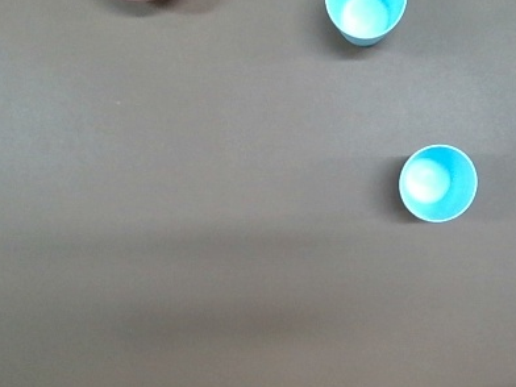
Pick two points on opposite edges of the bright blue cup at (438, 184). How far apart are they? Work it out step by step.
Actual size ≈ 8.3 cm
Edge pixels: (438, 145), (438, 221)
Apparent size = 221 - 145 = 76 px
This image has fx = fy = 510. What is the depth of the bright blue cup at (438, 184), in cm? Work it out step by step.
Distance from the camera = focal length × actual size / apparent size = 510 × 8.3 / 76 = 55.7 cm
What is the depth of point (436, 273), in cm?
60.8
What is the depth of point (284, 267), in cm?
61.7
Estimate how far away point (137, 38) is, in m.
0.57
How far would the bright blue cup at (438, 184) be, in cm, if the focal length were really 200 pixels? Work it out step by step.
Distance from the camera = focal length × actual size / apparent size = 200 × 8.3 / 76 = 21.8 cm
